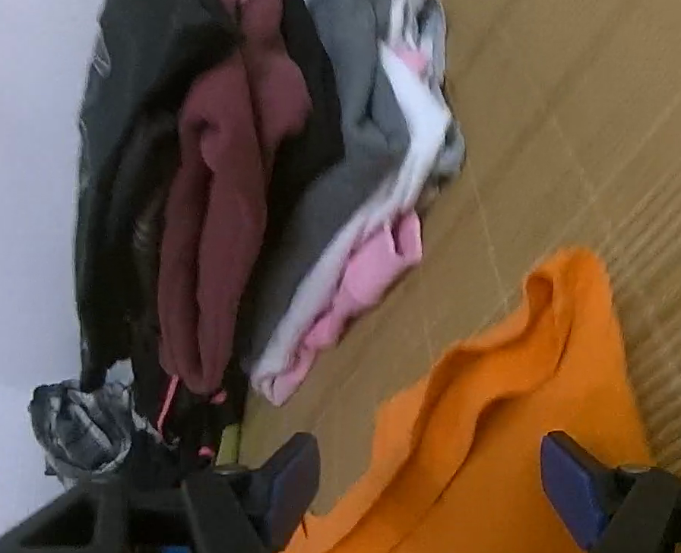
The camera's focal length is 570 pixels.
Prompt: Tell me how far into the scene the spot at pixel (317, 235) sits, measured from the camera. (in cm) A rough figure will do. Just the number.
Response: 37

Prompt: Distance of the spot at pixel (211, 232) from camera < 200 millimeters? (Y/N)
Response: N.

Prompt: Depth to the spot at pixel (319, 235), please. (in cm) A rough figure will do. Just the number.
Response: 37

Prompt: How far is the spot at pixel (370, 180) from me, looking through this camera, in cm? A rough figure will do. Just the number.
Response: 33

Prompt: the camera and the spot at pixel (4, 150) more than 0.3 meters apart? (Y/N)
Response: Y.

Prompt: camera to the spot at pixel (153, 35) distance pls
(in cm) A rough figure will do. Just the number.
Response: 31

